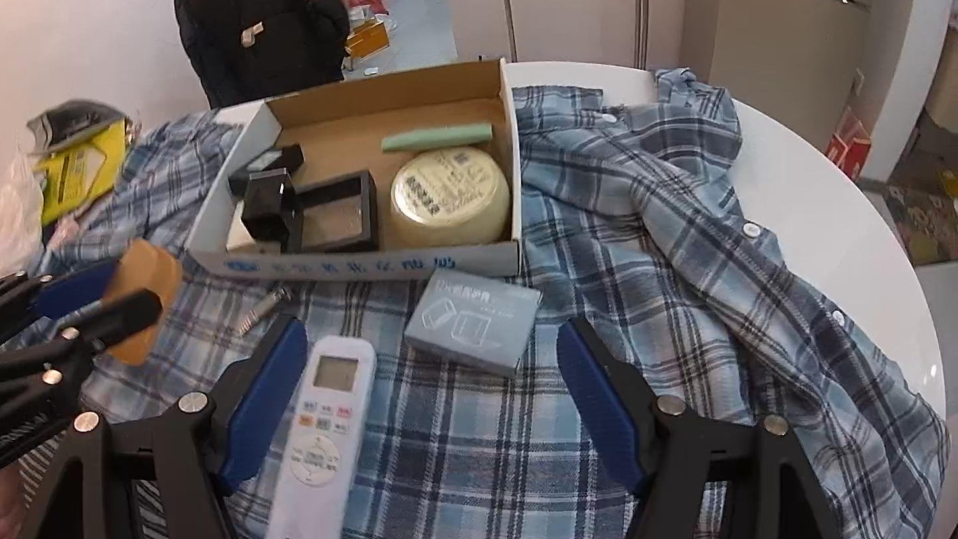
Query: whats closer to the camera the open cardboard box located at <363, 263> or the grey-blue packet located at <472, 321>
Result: I'd say the grey-blue packet.
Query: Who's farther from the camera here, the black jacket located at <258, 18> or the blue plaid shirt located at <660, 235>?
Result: The farther one is the black jacket.
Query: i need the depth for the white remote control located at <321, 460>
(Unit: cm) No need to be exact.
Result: 17cm from the camera.
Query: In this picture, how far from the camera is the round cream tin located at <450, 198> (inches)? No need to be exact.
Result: About 9in.
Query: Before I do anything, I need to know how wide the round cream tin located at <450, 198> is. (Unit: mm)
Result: 69mm or so.
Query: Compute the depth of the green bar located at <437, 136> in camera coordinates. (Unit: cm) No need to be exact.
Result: The depth is 25cm.
